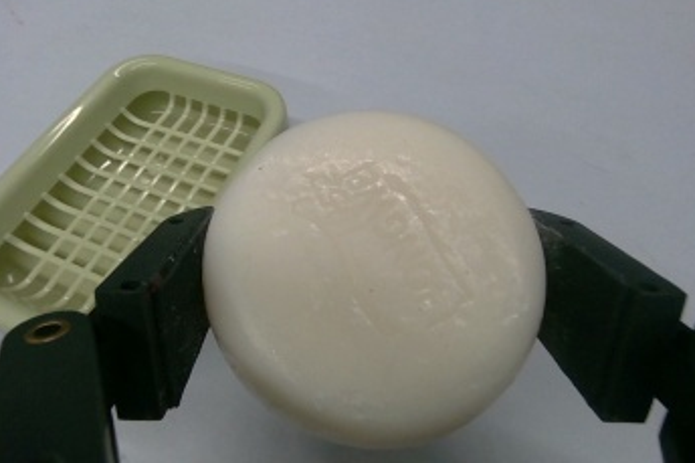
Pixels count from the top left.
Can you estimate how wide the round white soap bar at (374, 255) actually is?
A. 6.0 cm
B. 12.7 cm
A
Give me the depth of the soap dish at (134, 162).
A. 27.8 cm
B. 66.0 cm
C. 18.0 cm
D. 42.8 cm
C
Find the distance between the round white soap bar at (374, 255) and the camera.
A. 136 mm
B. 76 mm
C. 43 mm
B
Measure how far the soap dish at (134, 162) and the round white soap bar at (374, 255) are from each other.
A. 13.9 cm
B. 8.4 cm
A
